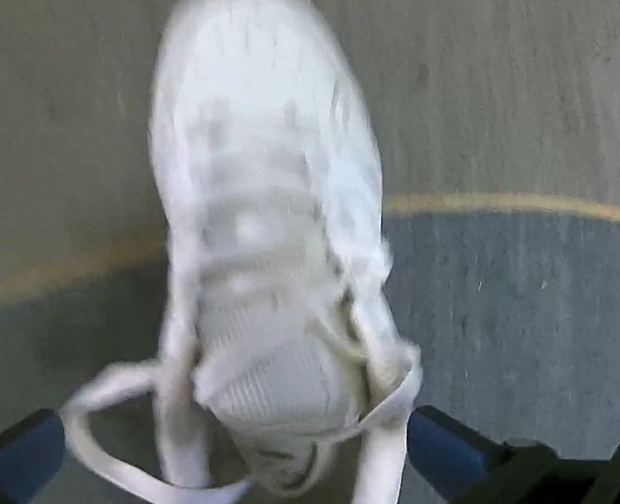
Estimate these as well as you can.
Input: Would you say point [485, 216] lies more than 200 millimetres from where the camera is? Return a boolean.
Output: True
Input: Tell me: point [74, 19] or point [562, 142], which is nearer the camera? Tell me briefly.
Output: Point [74, 19] is nearer.
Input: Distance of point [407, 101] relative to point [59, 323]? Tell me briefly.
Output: About 237 millimetres, straight-line.
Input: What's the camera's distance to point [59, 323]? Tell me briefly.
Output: I'd estimate 270 millimetres.
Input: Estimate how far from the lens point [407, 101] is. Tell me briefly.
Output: 310 millimetres.
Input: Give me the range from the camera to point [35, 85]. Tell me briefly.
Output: Looks like 273 millimetres.
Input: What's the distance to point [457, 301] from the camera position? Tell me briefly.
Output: Close to 310 millimetres.
